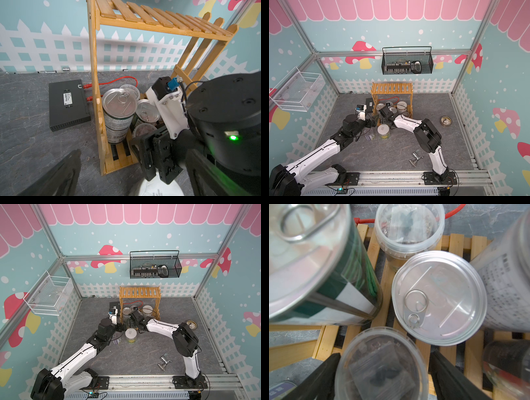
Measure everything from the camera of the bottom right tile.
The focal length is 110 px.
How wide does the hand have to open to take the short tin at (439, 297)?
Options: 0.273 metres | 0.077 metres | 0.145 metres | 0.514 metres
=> 0.077 metres
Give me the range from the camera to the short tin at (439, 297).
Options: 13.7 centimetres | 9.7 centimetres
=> 9.7 centimetres
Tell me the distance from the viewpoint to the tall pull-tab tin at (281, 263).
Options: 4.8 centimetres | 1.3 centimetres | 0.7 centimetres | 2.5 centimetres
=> 4.8 centimetres
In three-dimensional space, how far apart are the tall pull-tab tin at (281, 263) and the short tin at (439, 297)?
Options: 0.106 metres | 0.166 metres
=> 0.106 metres
